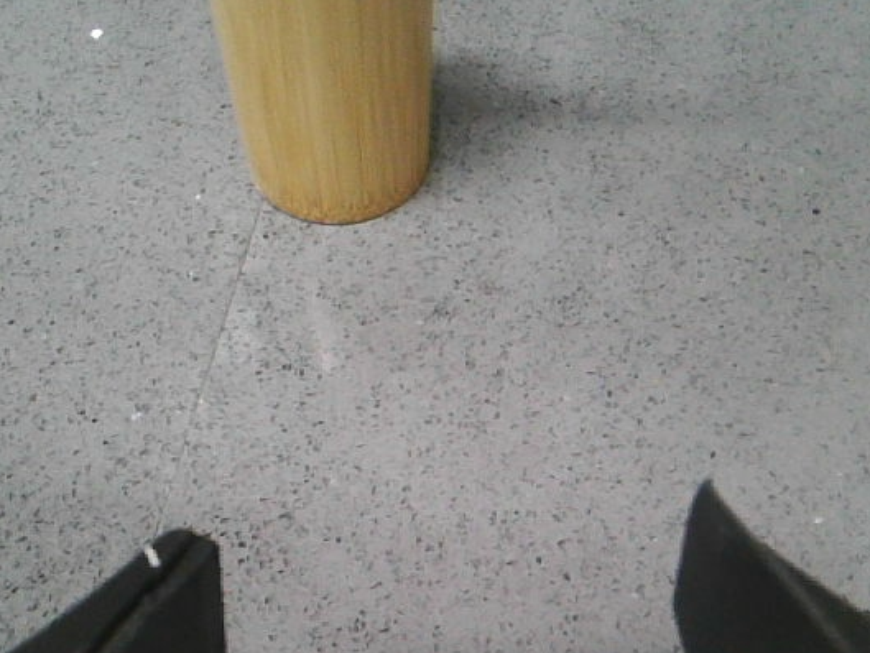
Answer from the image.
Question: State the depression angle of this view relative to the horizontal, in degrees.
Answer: 55

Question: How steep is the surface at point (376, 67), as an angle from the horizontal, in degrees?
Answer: 88

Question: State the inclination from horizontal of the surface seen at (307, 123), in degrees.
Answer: 89

